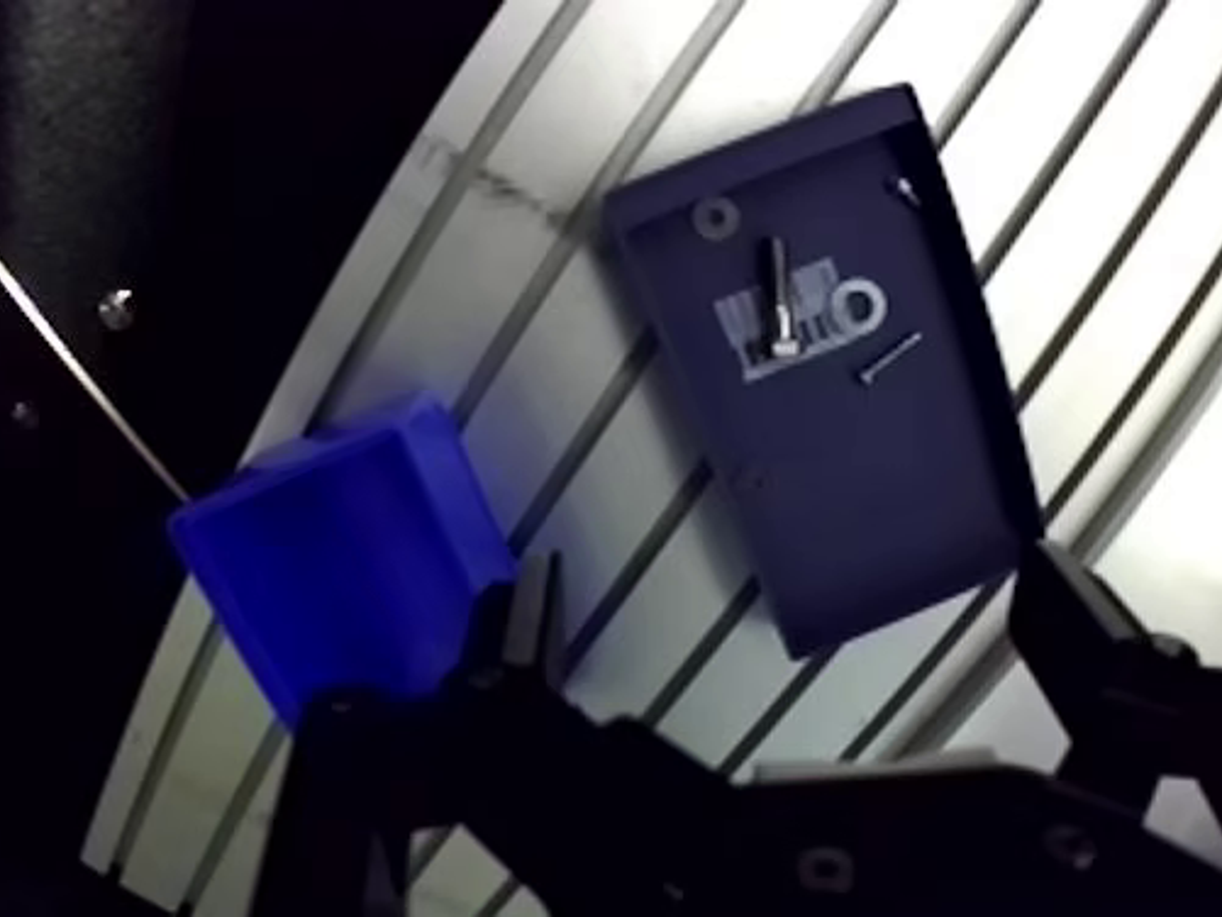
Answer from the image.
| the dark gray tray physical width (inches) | 5.0 |
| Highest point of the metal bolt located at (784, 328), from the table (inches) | 0.9 |
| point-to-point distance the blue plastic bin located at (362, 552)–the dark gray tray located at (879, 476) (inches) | 9.0 |
